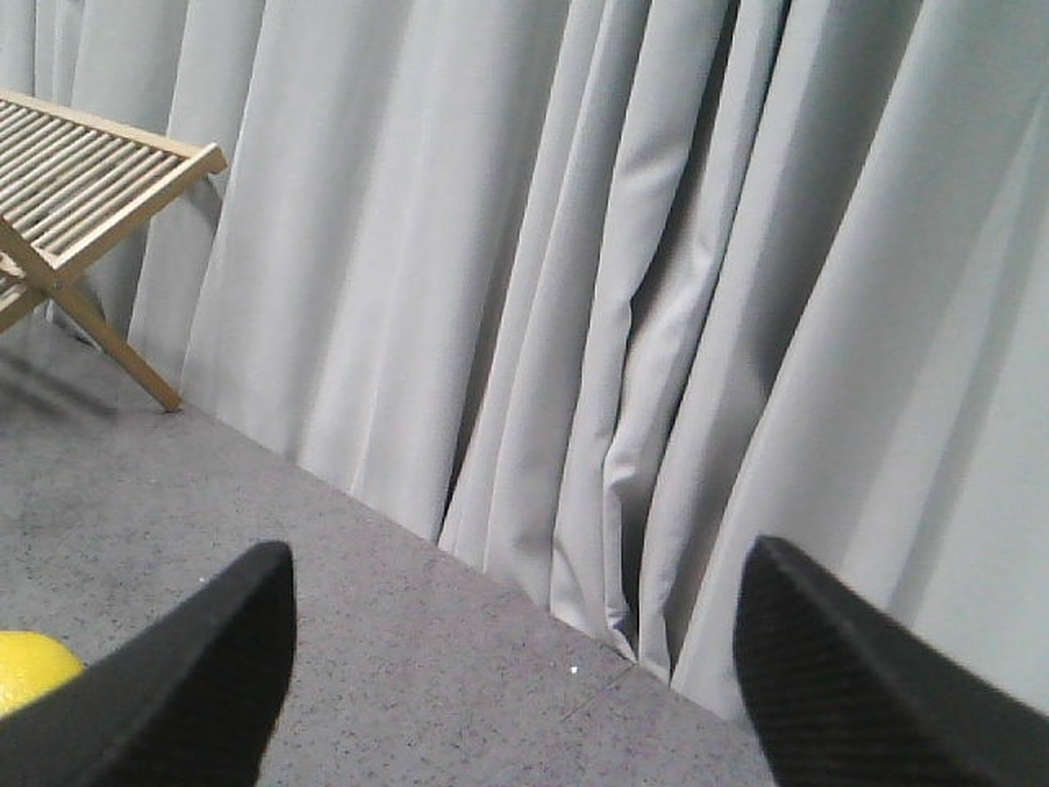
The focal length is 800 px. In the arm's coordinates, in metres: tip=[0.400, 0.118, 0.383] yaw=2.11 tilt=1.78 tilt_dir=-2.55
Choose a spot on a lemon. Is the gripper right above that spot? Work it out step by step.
Lemon: pixel (38, 663)
Spot straight below the gripper: below the image
Error right in the image ≈ -0.170 m
Error up in the image ≈ 0.196 m
Image right, in the arm's axes = (cos(yaw), sin(yaw)) = (cos(2.11), sin(2.11)) = (-0.513, 0.858)
Image up, in the arm's axes = (-sin(yaw), cos(yaw)) = (-0.858, -0.513)
Move = error right * image right + error up * image up = -0.170 * (-0.513, 0.858) + 0.196 * (-0.858, -0.513) = (-0.081, -0.246) m
Goal = tip + move = (0.400, 0.118) + (-0.081, -0.246) = (0.319, -0.128) m
Distance to move = sqrt((-0.081)^2 + (-0.246)^2) = 0.259 m
Lined up (within 0.02 m)? 0.259 >= 0.02, so no
